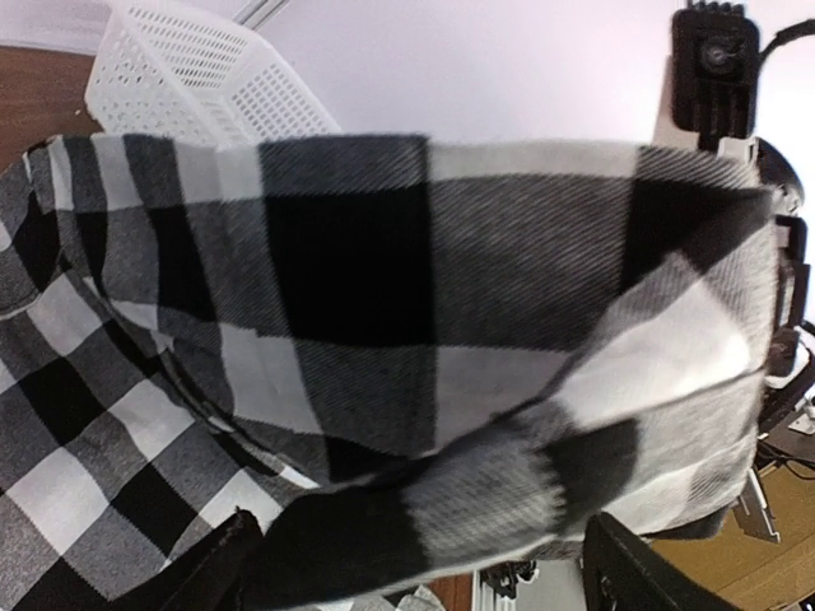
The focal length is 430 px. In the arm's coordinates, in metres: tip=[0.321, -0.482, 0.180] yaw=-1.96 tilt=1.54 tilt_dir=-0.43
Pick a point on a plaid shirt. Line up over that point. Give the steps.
Plaid shirt: pixel (383, 320)
Going straight down, the gripper lands at: (423, 539)
Offset right in the picture ≈ -0.039 m
Offset up in the picture ≈ 0.032 m
Picture right, in the arm's axes = (cos(yaw), sin(yaw)) = (cos(-1.96), sin(-1.96)) = (-0.379, -0.925)
Picture up, in the arm's axes = (-sin(yaw), cos(yaw)) = (0.925, -0.379)
Move = offset right * picture right + offset up * picture up = -0.039 * (-0.379, -0.925) + 0.032 * (0.925, -0.379) = (0.044, 0.024) m
Target = tip + move = (0.321, -0.482) + (0.044, 0.024) = (0.365, -0.458) m
Distance to move = sqrt(0.044^2 + 0.024^2) = 0.050 m
Lined up before the move (within 0.02 m)? 0.050 >= 0.02, so no
